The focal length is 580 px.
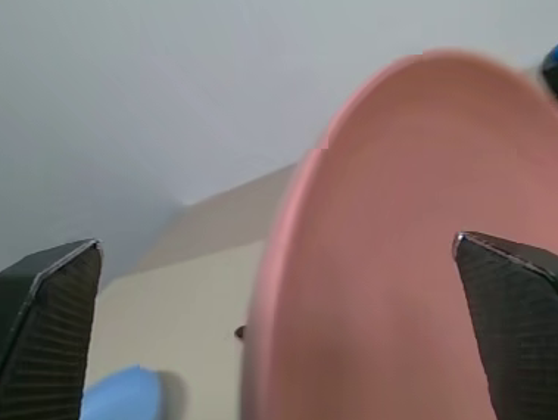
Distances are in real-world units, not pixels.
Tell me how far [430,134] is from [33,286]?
0.397 ft

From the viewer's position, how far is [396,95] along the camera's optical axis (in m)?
0.148

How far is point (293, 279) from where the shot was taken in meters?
0.104

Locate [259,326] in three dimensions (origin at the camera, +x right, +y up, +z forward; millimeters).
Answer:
(-3, -19, 96)

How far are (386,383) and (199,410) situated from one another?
38.7cm

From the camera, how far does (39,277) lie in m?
0.073

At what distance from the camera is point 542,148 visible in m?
0.208

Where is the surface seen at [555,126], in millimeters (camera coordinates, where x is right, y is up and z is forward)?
(95, 29, 209)

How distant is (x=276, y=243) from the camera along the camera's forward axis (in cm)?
10.4

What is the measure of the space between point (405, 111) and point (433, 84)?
0.015 metres

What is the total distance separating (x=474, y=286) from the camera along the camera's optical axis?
0.099m

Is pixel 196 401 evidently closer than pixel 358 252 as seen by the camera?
No

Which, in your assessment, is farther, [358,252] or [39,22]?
[39,22]

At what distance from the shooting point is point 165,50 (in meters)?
0.838

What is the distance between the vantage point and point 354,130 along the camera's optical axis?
130 mm

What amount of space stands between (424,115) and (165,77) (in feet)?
2.478

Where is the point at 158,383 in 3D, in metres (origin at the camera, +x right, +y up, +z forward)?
(-0.106, -0.153, 0.502)

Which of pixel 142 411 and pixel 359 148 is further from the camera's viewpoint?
pixel 142 411

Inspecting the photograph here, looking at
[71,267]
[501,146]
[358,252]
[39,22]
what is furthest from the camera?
[39,22]

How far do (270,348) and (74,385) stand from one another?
0.031m

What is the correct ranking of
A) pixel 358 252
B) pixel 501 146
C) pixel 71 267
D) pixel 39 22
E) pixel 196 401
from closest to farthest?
pixel 71 267 < pixel 358 252 < pixel 501 146 < pixel 196 401 < pixel 39 22

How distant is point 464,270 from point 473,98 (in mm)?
95

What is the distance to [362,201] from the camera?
0.128 meters
